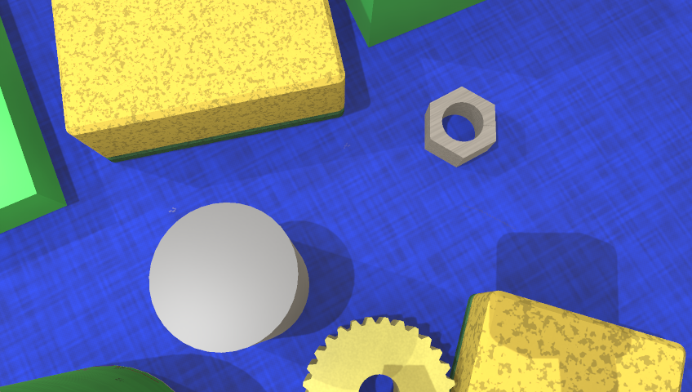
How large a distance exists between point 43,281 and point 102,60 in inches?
3.50

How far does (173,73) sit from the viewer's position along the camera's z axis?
0.186 m

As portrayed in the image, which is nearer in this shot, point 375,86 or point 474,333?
point 474,333

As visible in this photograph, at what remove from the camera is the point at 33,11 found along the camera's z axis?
0.231 metres

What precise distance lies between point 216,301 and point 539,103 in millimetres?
156

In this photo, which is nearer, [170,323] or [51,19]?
[170,323]

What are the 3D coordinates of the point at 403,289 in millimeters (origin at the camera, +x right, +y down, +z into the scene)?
(22, 36, 207)

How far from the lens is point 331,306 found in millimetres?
206

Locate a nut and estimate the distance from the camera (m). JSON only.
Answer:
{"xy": [468, 110], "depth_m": 0.216}

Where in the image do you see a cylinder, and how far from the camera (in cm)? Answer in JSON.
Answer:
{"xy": [227, 278], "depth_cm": 15.1}

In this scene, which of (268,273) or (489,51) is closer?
(268,273)

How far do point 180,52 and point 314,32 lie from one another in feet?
0.157

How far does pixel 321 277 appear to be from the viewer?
8.19 inches

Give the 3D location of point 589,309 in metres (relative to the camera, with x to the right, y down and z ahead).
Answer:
(0.094, 0.044, 0.207)

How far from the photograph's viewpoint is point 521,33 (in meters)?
0.232

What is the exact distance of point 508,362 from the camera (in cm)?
17.0

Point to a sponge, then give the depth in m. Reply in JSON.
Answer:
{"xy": [193, 71], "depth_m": 0.186}

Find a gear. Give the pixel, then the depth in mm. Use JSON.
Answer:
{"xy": [378, 357], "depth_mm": 180}

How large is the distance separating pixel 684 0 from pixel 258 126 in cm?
19.5

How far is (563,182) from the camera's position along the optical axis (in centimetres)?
21.7

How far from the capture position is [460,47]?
0.230m
